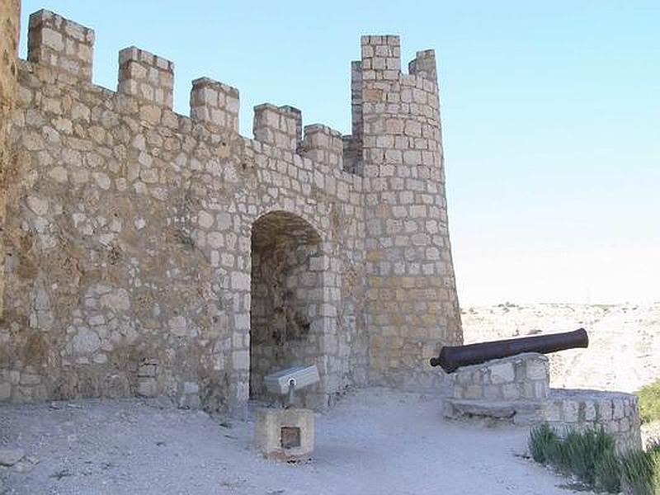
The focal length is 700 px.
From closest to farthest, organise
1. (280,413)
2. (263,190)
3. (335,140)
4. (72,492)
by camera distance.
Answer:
(72,492) → (280,413) → (263,190) → (335,140)

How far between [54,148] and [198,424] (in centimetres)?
310

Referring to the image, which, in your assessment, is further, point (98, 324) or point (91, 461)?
point (98, 324)

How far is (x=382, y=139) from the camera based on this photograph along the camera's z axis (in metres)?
11.4

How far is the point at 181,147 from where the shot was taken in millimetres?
8219

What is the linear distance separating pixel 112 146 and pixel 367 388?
17.9ft

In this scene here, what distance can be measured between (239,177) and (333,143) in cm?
242

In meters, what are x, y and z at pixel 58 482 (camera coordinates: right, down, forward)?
(-1.81, 1.57, 4.66)

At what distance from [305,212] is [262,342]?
2.29m

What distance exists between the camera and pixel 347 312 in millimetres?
10727

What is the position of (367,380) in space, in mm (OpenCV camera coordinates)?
(584, 2074, 10859)

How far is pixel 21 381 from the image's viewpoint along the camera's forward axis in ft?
20.5

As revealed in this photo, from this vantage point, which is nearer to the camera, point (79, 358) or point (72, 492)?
point (72, 492)

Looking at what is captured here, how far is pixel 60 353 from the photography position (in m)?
6.61

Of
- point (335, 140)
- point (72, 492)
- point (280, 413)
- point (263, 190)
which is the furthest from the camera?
point (335, 140)

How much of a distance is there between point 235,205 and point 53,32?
2.90 meters

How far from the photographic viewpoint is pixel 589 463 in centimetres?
649

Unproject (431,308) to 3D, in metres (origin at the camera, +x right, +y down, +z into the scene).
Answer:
(1.59, 0.95, 10.95)

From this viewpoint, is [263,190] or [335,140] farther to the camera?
[335,140]

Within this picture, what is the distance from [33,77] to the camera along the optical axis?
6.77 m

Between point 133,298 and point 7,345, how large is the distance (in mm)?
1468

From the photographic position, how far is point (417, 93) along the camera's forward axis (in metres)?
11.7

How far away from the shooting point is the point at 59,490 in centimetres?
453
